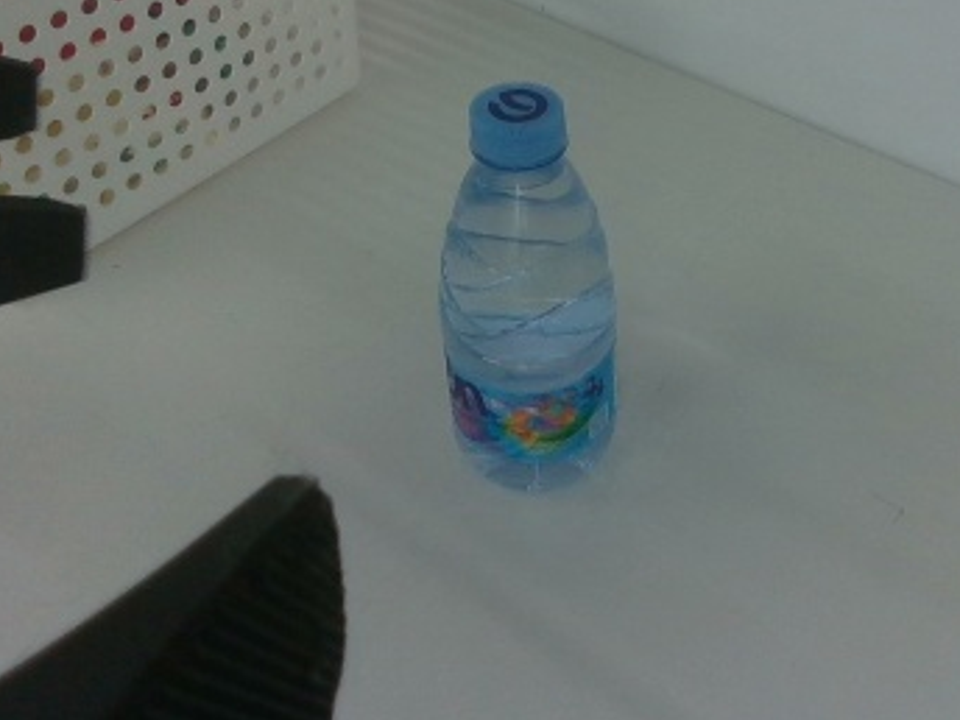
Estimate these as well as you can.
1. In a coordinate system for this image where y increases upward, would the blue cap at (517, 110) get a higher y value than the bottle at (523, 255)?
yes
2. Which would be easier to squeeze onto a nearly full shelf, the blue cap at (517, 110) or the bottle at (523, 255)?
the blue cap
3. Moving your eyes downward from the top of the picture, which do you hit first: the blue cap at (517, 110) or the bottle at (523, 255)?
the blue cap
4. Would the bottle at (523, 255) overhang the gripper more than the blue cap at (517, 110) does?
yes
